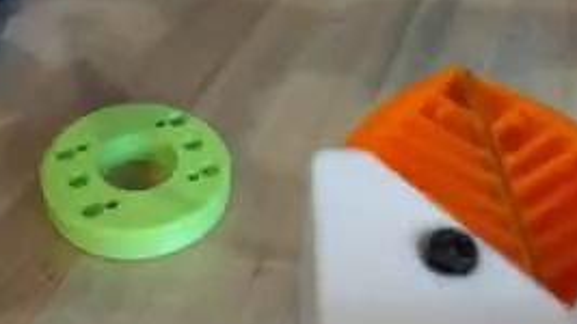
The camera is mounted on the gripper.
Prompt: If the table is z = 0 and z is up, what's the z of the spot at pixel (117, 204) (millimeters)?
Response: Its height is 20 millimetres.

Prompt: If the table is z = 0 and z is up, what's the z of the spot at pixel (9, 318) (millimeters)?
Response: Its height is 0 millimetres.

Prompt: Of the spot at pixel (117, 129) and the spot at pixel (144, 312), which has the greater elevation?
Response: It's the spot at pixel (117, 129).

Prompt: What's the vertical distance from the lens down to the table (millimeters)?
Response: The camera is at 287 millimetres.

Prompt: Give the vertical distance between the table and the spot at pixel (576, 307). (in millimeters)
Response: It's 216 millimetres up.

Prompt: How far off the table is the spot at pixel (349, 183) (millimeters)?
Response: It's 213 millimetres up.

